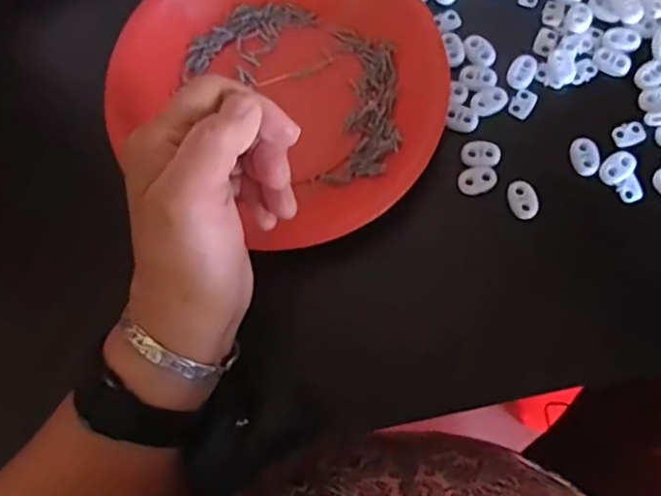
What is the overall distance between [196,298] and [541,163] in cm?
22.9

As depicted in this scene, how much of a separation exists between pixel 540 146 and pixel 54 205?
1.086 ft

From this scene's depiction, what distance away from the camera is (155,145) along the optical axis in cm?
26.0

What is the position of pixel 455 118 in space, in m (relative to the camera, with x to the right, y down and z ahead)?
(0.076, -0.078, 0.378)

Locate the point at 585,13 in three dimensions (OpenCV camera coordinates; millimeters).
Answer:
(159, -146, 386)

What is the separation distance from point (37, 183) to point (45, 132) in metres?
0.035

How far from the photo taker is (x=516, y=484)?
33.9cm

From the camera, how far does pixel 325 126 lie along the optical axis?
0.388m

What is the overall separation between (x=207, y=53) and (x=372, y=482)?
27.7 centimetres

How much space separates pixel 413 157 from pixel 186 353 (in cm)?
16.9

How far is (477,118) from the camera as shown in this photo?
0.379 m

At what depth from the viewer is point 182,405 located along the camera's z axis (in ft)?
0.949

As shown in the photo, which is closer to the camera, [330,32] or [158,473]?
[158,473]

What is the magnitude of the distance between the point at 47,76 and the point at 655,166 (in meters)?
0.392

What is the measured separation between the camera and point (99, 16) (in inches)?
17.37

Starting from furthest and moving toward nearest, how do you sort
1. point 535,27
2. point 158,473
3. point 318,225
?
1. point 535,27
2. point 318,225
3. point 158,473

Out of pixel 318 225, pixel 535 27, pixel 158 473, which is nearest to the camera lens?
pixel 158 473

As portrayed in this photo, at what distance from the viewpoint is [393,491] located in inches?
13.09

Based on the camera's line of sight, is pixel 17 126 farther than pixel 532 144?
Yes

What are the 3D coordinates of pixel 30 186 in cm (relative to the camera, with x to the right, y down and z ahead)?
(-20.0, -4.1, 43.6)

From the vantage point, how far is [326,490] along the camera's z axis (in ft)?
1.115

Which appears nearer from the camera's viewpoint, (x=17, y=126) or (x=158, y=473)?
(x=158, y=473)

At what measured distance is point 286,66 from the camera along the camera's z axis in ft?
1.312
